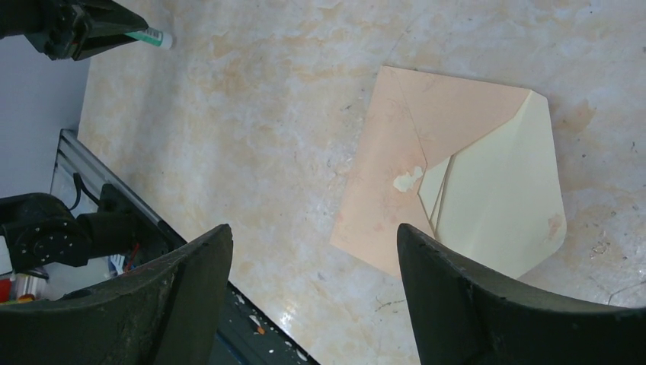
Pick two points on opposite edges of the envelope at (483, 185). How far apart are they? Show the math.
Real size ≈ 15.2 cm
Edge pixels: (352, 165), (561, 198)
Size in the image = √((561 - 352)² + (198 - 165)²) = 212 px
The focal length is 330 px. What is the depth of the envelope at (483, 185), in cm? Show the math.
Distance from the camera = focal length · real size / size in the image = 330 · 15.2 / 212 = 23.7 cm
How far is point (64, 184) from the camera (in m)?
0.62
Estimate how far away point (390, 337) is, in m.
0.27
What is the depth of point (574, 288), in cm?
20.6
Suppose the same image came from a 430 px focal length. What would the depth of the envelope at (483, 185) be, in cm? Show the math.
Distance from the camera = focal length · real size / size in the image = 430 · 15.2 / 212 = 30.8 cm
